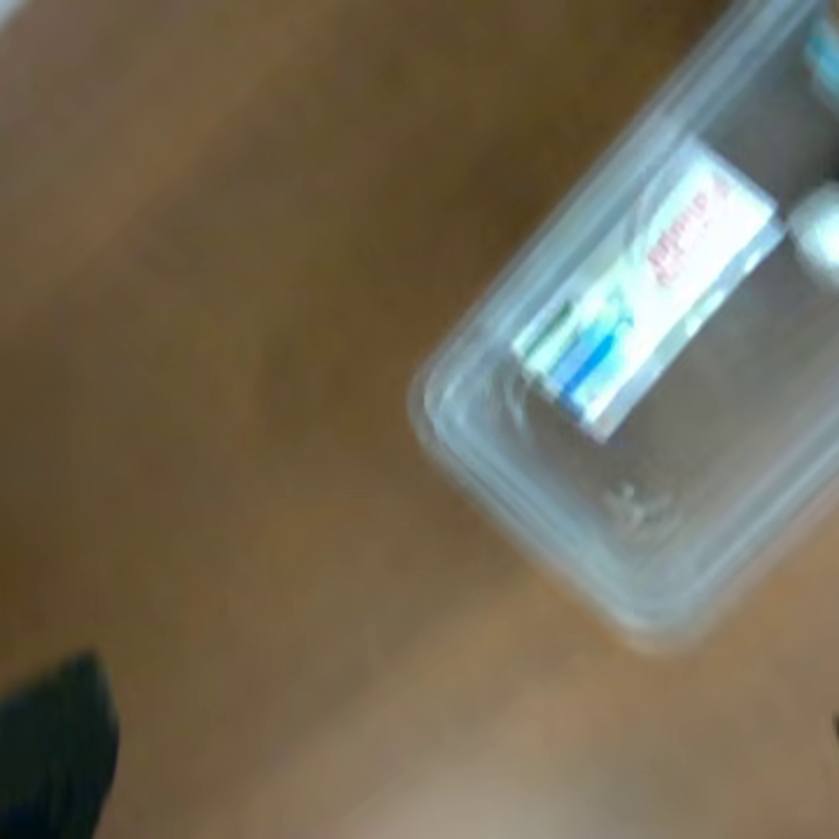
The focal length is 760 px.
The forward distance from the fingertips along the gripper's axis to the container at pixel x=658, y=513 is 24.0 cm.
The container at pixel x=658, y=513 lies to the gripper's right.
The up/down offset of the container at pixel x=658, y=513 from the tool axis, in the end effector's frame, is 12.9 cm down.
